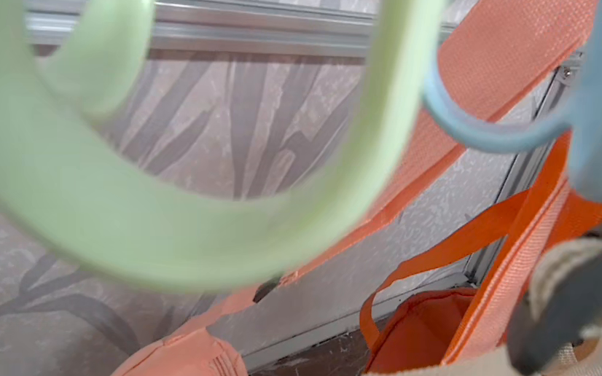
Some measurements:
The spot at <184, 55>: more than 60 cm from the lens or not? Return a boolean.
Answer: false
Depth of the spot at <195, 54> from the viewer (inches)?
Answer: 15.6 in
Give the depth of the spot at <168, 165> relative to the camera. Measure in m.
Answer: 0.435 m
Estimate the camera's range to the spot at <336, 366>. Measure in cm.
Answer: 62.0 cm
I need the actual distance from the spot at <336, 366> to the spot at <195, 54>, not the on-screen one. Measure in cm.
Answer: 40.6 cm
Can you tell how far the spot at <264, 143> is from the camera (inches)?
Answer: 18.9 in
